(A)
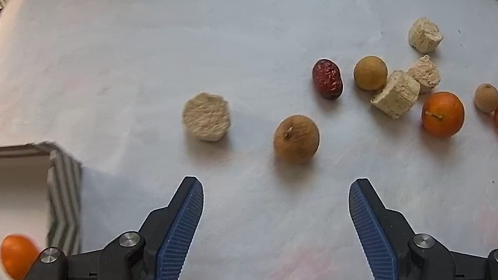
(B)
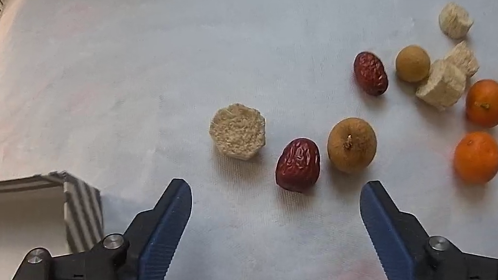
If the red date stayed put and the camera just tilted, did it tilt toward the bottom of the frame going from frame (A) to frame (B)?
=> No.
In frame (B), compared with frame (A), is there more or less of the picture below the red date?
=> Less.
